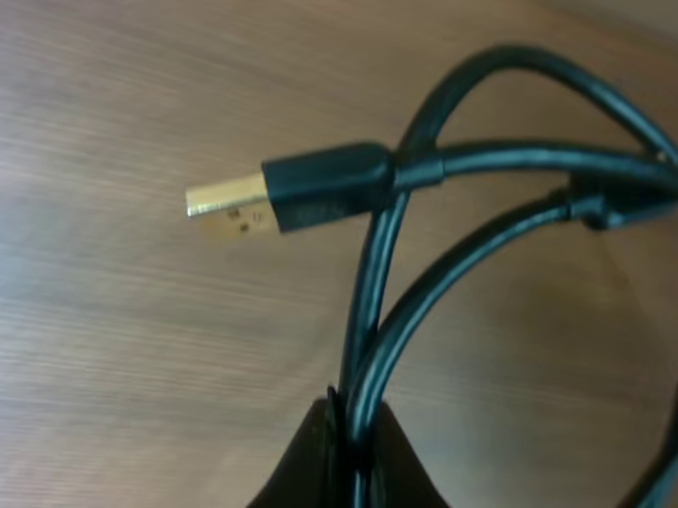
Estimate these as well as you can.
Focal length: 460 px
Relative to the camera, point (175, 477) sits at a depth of 21.6 cm.
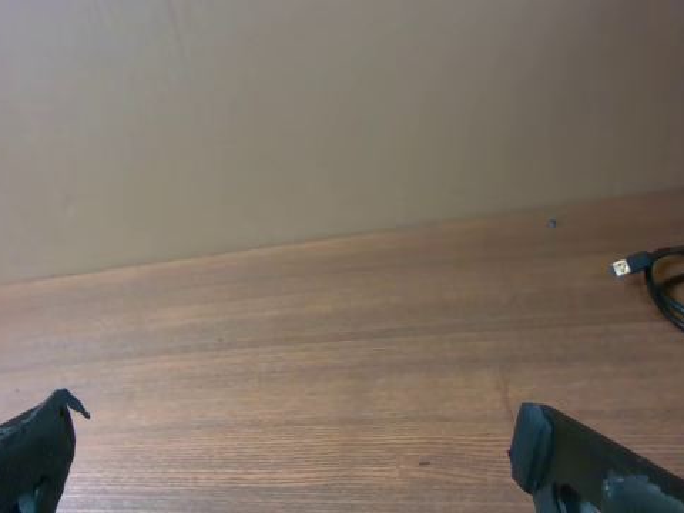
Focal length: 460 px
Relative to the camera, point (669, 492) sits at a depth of 6.5 cm.
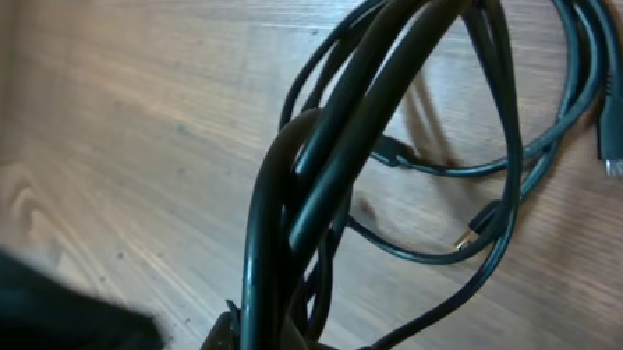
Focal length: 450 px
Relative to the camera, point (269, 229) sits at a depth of 7.1 cm.
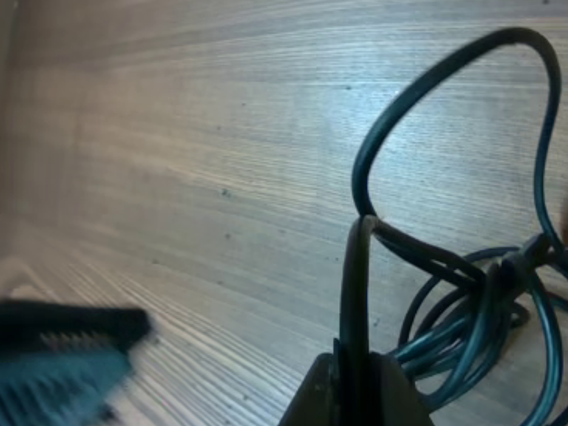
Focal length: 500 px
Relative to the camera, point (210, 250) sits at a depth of 47.9 cm.
